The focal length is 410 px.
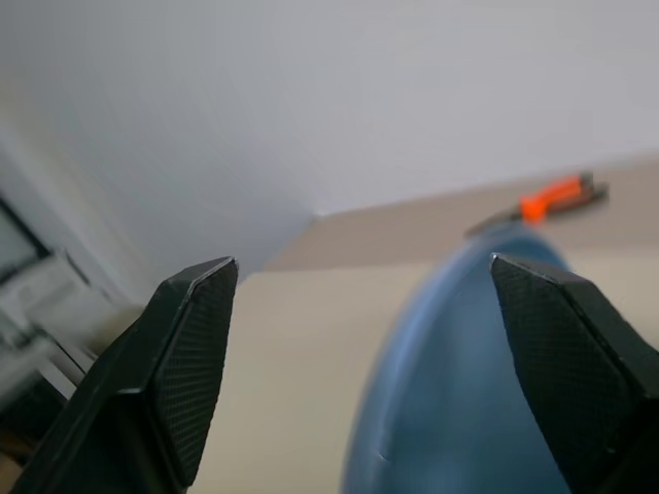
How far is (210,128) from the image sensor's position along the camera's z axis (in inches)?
32.77

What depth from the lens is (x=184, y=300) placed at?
70mm

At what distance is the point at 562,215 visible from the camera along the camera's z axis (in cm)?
43.2

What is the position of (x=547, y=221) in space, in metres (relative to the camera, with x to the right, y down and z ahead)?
(0.241, -0.027, 0.436)

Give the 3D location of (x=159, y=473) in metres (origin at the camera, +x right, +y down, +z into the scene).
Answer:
(-0.026, 0.035, 0.063)

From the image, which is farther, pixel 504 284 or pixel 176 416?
pixel 504 284

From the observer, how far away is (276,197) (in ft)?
2.817

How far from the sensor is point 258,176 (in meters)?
0.847

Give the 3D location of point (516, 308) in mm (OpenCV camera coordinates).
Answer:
(43, 14, 91)

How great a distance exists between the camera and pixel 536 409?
8.2cm

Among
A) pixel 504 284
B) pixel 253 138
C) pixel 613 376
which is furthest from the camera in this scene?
pixel 253 138

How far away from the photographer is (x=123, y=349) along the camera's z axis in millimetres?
61

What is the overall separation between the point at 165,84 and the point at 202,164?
0.574ft

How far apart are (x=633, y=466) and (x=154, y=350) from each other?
74 millimetres

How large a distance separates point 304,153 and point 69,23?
57.9 cm

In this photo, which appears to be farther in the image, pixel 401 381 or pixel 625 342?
pixel 401 381

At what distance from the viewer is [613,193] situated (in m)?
0.419

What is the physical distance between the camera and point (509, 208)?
0.498m

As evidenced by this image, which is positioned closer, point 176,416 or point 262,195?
point 176,416

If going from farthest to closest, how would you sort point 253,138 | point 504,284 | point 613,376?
point 253,138 > point 504,284 > point 613,376

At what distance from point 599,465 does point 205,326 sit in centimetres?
7.1

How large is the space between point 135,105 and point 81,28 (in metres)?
0.174
